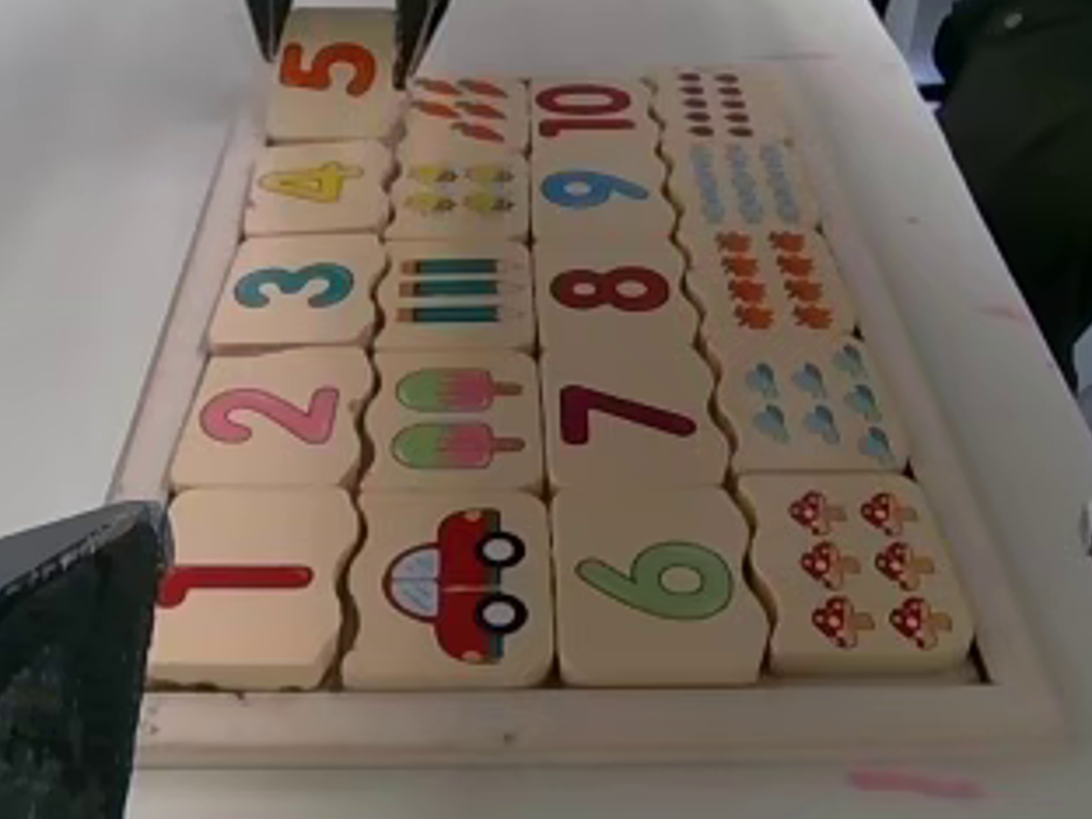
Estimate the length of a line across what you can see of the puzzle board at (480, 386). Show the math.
Actual span ≈ 13.0 cm
Edges: (147, 389), (921, 383)
Span in the image = √((921 - 147)² + (389 - 383)²) = 774 px
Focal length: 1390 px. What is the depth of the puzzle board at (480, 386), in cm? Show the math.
Depth = focal length · actual span / span in the image = 1390 · 13.0 / 774 = 23.3 cm
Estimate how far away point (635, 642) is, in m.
0.18
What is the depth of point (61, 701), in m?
0.08
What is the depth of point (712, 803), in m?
0.17
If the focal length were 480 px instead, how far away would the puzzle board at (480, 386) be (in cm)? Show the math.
Depth = focal length · actual span / span in the image = 480 · 13.0 / 774 = 8.1 cm
